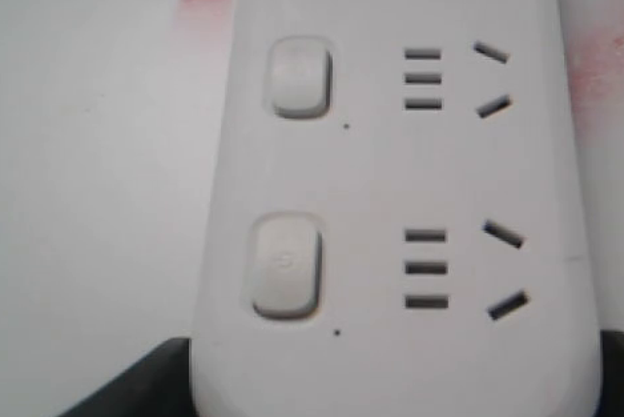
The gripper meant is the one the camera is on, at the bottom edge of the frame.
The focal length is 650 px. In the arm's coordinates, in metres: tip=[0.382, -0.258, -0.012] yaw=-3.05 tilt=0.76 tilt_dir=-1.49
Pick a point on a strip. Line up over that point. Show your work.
Strip: at (391, 212)
Where the gripper would land: (397, 410)
Gap right in the image ≈ -0.001 m
Gap up in the image ≈ 0.030 m
Image right, in the arm's axes = (cos(yaw), sin(yaw)) = (cos(-3.05), sin(-3.05)) = (-0.996, -0.091)
Image up, in the arm's axes = (-sin(yaw), cos(yaw)) = (0.091, -0.996)
Move = gap right × image right + gap up × image up = -0.001 × (-0.996, -0.091) + 0.030 × (0.091, -0.996) = (0.004, -0.030) m
Goal = tip + move = (0.382, -0.258) + (0.004, -0.030) = (0.386, -0.288) m
Distance to move = √(0.004² + (-0.030)²) = 0.030 m
Lined up before the move (within 0.02 m)? 0.030 ≥ 0.02, so no
